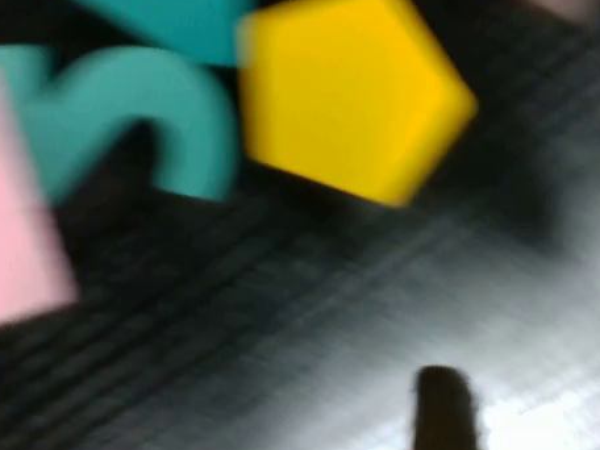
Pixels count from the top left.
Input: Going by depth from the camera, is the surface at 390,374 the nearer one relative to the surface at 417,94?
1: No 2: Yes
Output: 1
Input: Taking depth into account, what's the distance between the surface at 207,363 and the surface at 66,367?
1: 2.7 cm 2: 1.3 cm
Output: 1
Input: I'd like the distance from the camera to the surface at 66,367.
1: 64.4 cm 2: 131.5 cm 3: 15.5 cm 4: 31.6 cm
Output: 3
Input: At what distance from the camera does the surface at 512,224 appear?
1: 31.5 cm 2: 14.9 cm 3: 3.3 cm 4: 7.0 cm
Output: 2
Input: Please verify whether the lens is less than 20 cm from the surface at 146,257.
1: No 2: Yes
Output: 2
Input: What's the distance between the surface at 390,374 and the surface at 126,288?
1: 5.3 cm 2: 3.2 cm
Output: 1
